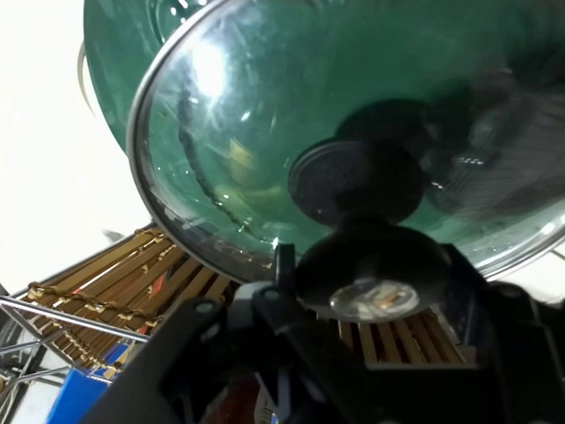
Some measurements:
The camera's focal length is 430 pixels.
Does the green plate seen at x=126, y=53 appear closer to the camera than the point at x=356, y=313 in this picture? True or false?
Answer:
False.
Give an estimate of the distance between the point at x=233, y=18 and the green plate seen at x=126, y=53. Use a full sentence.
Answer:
The estimated distance from the green plate seen at x=126, y=53 to the point at x=233, y=18 is 63 mm.
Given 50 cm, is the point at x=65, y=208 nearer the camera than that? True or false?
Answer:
True.
